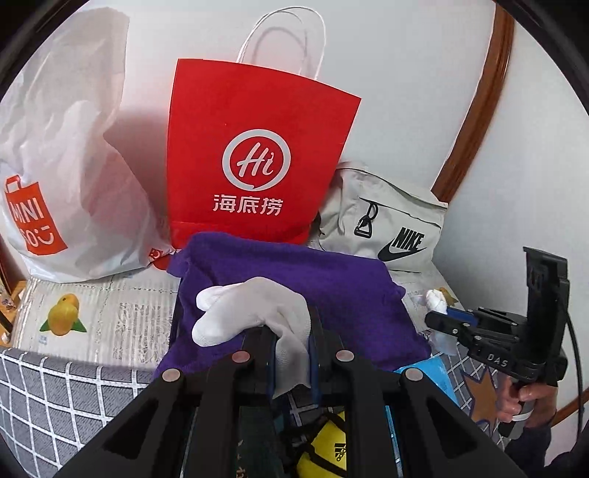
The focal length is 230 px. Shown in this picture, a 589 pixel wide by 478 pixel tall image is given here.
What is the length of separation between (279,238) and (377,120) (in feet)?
1.100

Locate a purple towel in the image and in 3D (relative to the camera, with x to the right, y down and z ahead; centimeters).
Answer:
[324,294], at (5.2, 6.0, 34.3)

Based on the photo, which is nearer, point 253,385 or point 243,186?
point 253,385

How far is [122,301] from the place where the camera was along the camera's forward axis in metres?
0.229

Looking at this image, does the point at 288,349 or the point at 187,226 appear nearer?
the point at 288,349

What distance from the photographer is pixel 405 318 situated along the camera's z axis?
31.8 cm

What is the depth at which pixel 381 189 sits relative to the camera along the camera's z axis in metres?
0.366

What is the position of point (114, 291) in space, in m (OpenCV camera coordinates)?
(-0.236, 0.048, 0.233)

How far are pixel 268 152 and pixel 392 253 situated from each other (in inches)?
11.61

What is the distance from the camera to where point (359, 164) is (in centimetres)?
35.4

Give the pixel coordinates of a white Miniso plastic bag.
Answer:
(73, 191)

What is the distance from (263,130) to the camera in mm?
233

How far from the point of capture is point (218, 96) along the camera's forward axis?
190 millimetres

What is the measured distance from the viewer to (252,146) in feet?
0.802

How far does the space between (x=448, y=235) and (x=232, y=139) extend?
696mm

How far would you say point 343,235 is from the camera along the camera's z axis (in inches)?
15.18

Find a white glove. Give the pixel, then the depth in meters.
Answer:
[254, 312], 0.101 meters

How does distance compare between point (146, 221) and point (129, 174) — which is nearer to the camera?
point (129, 174)

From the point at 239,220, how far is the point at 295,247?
97mm

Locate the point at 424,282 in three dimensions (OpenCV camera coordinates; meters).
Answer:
(0.316, 0.064, 0.465)
